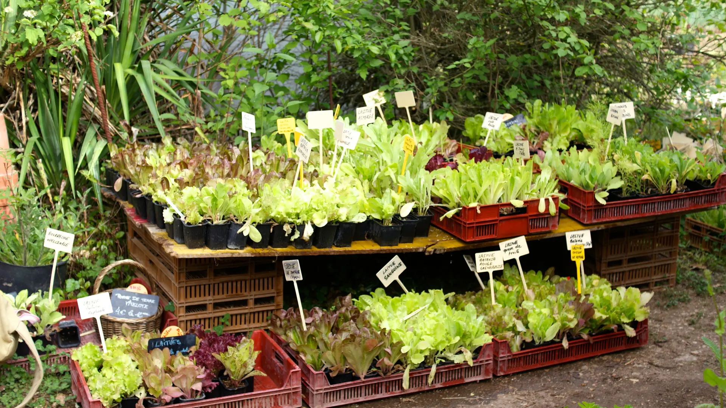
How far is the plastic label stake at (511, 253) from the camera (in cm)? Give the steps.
Edges: (510, 239), (527, 294)
Actual span ≈ 29.8 cm
Span in the image = √((527 − 510)² + (294 − 239)²) = 58 px
Focal length ≈ 720 px
Depth = focal length × actual span / span in the image = 720 × 29.8 / 58 = 369.9 cm
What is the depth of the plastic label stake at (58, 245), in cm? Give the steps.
Edges: (63, 231), (49, 300)
Actual span ≈ 34.3 cm
Span in the image = √((63 − 49)² + (300 − 231)²) = 70 px
Depth = focal length × actual span / span in the image = 720 × 34.3 / 70 = 352.8 cm
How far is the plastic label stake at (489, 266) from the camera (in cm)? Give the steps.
Edges: (492, 251), (492, 304)
Actual span ≈ 27.4 cm
Span in the image = 304 − 251 = 53 px
Depth = focal length × actual span / span in the image = 720 × 27.4 / 53 = 372.2 cm
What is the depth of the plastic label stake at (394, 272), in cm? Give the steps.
Edges: (386, 264), (408, 292)
Actual span ≈ 18.2 cm
Span in the image = √((408 − 386)² + (292 − 264)²) = 36 px
Depth = focal length × actual span / span in the image = 720 × 18.2 / 36 = 364.0 cm
